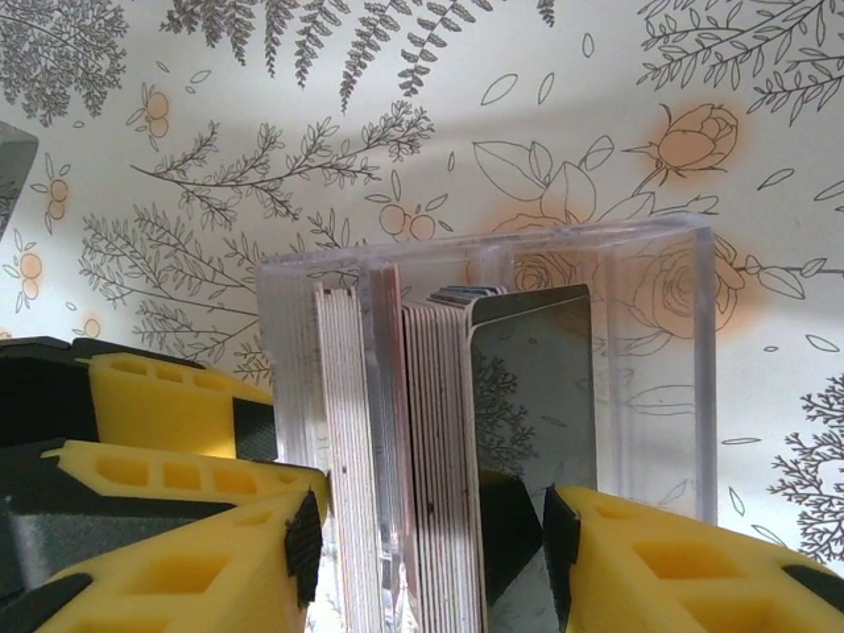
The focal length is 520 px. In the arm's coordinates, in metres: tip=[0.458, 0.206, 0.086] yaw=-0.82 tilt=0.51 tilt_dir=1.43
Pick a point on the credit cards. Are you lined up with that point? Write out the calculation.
Credit cards: at (442, 435)
Spot straight below the gripper: (432, 512)
Offset right in the picture ≈ 0.003 m
Offset up in the picture ≈ 0.015 m
Picture right, in the arm's axes = (cos(yaw), sin(yaw)) = (cos(-0.82), sin(-0.82)) = (0.682, -0.731)
Picture up, in the arm's axes = (-sin(yaw), cos(yaw)) = (0.731, 0.682)
Move = offset right · picture right + offset up · picture up = 0.003 · (0.682, -0.731) + 0.015 · (0.731, 0.682) = (0.013, 0.008) m
New position = tip + move = (0.458, 0.206) + (0.013, 0.008) = (0.471, 0.214) m
Length of the move = √(0.013² + 0.008²) = 0.015 m
Lined up (within 0.02 m)? 0.015 < 0.02, so yes
